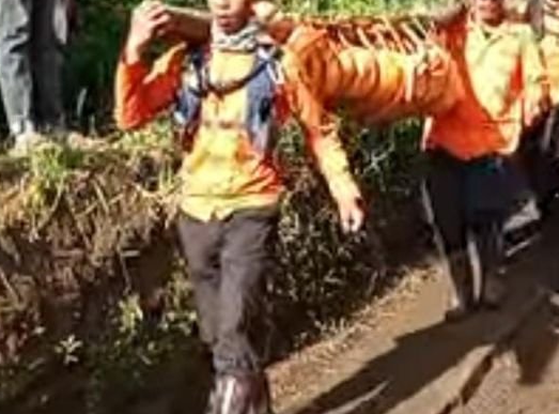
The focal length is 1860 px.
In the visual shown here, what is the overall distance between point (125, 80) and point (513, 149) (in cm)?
301

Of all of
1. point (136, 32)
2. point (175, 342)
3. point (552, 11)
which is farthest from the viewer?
point (552, 11)

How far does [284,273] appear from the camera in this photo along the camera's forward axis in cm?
923

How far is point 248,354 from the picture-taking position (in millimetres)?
7066

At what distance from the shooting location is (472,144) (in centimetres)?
918

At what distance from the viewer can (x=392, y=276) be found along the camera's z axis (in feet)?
33.6

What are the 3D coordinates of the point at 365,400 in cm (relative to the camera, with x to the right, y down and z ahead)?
(39, 88, 847)

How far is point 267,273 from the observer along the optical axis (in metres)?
7.18

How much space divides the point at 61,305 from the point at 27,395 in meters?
0.40

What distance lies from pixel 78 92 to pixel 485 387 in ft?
8.56

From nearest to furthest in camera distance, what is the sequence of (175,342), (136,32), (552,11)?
1. (136,32)
2. (175,342)
3. (552,11)

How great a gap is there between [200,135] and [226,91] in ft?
0.68

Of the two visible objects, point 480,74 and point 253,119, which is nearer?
point 253,119

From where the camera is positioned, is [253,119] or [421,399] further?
[421,399]

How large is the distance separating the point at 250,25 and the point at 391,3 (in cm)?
551

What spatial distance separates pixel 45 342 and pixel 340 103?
1.80m

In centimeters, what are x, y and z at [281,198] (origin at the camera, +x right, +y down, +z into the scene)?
(1, -3, 733)

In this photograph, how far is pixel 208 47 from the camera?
6.96 metres

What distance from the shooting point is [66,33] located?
28.6 ft

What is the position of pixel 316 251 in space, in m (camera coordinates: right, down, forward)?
(0.19, 0.23, 9.52)

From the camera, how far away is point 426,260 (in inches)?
412

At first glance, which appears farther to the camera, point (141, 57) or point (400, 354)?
point (400, 354)

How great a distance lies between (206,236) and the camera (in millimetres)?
7141
